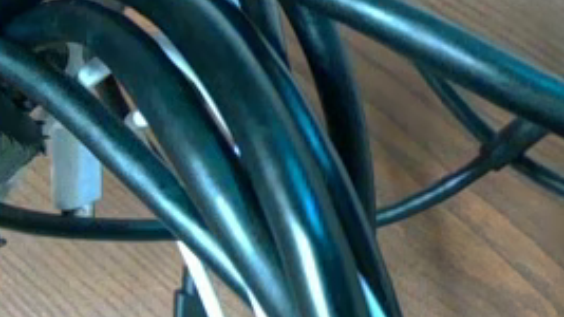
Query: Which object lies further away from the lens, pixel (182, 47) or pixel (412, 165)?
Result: pixel (412, 165)
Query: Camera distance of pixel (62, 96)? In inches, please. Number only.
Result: 3.4
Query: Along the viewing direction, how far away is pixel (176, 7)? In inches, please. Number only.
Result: 3.0
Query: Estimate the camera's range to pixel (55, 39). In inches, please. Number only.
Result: 3.5
